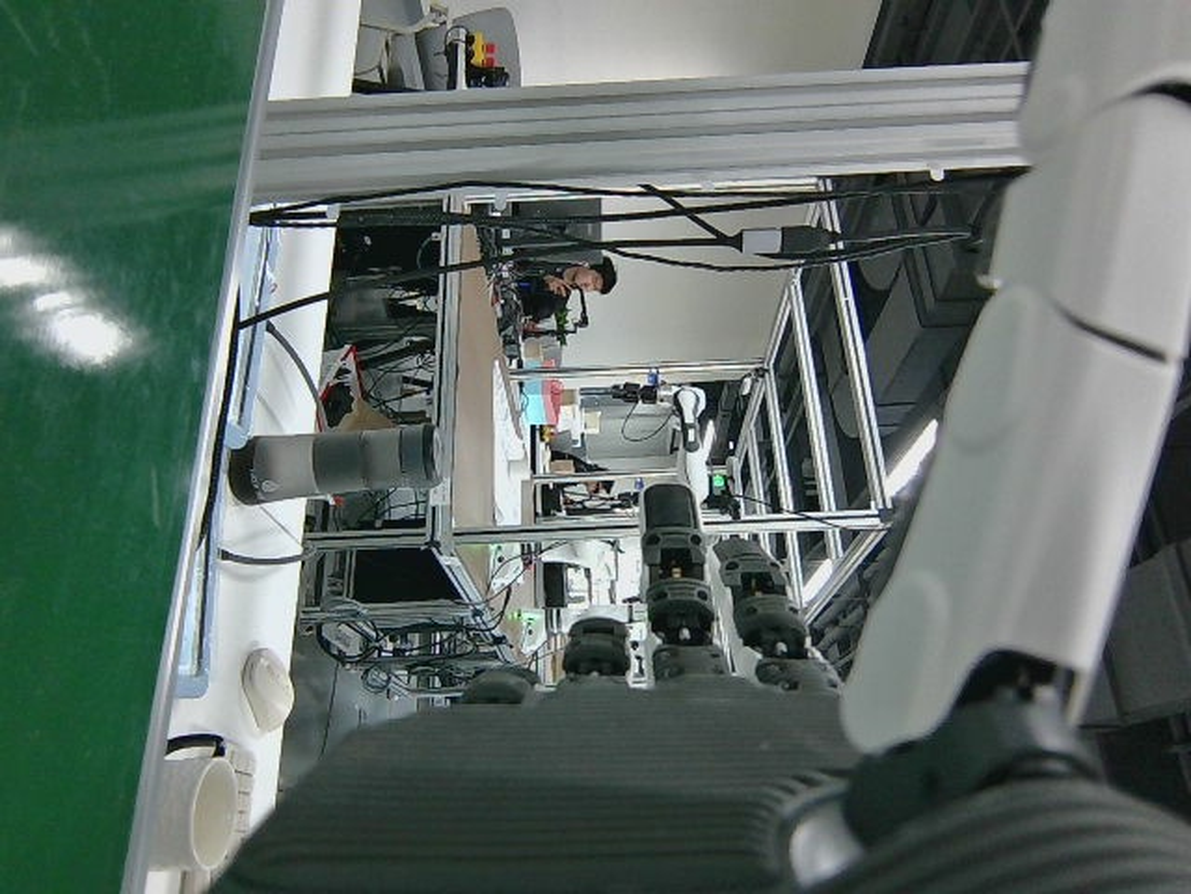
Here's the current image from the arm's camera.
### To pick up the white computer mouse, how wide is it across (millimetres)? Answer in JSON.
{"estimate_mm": 55}

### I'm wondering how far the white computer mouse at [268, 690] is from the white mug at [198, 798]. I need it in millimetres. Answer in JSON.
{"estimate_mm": 295}

